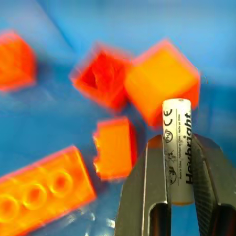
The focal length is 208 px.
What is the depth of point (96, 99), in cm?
14.4
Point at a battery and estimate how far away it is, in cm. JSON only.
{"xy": [178, 149], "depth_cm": 9.2}
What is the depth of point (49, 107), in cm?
15.7
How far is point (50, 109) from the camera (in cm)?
15.6
